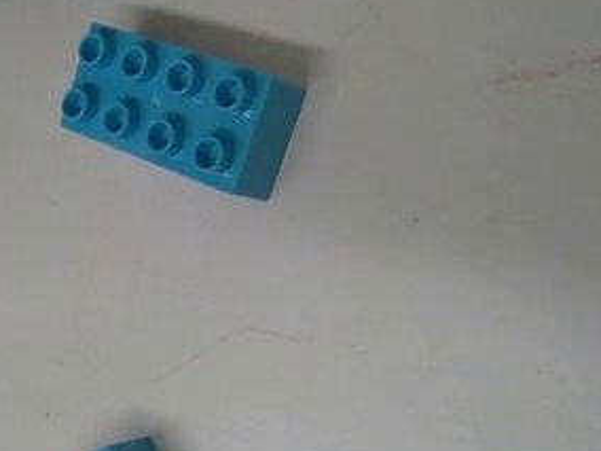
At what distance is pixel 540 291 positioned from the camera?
19.2 centimetres

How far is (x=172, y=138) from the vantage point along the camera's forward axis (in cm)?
21.3

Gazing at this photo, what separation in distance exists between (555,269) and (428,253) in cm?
2.9

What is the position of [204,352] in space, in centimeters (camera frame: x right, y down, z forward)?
(-2.7, 3.6, 23.1)

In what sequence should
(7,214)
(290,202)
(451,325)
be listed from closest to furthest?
1. (451,325)
2. (290,202)
3. (7,214)

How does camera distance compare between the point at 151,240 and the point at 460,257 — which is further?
the point at 151,240

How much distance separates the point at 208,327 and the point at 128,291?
0.100 feet

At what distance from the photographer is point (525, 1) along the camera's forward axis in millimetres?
199

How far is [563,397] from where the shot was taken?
0.188 metres

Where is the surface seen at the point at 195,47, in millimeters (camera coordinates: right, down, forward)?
(-31, -51, 240)

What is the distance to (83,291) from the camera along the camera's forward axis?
25.2cm

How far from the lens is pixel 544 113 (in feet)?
0.640

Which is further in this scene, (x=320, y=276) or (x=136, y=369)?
(x=136, y=369)

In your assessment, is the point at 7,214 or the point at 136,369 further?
the point at 7,214

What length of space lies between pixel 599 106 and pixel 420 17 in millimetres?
48

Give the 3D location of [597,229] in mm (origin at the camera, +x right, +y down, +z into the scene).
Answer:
(64, 1, 188)

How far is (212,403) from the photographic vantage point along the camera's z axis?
22.8 centimetres

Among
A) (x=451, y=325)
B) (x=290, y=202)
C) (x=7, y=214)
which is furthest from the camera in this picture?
(x=7, y=214)

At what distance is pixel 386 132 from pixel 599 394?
78 mm

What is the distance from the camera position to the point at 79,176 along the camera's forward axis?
0.840 feet

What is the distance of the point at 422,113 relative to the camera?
0.208 m

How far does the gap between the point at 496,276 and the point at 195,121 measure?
0.275 ft

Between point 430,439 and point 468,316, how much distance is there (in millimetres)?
31
